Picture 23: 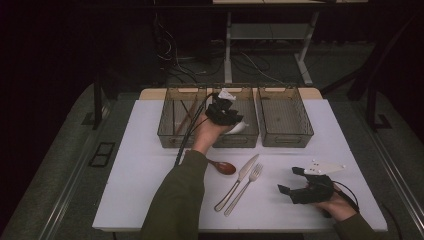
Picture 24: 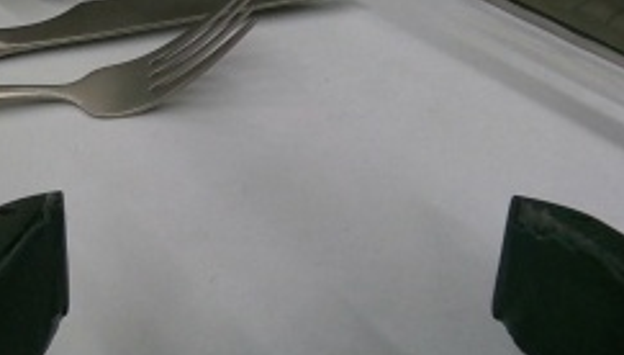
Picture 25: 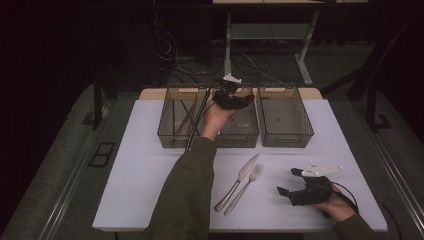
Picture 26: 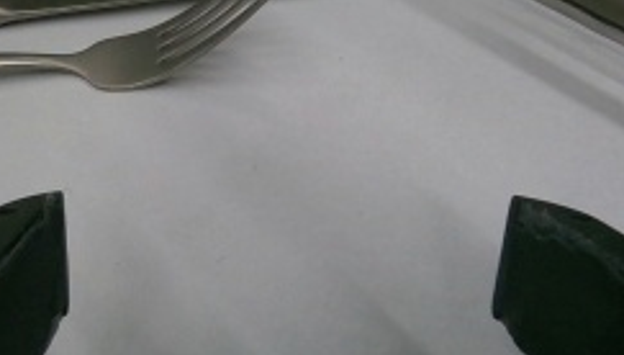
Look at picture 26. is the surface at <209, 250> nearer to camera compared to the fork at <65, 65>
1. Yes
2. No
1. Yes
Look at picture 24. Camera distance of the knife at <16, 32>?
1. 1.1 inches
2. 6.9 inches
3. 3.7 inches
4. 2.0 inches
2. 6.9 inches
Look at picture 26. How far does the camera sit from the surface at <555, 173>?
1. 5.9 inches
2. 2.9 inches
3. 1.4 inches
1. 5.9 inches
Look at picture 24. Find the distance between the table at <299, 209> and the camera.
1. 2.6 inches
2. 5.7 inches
2. 5.7 inches
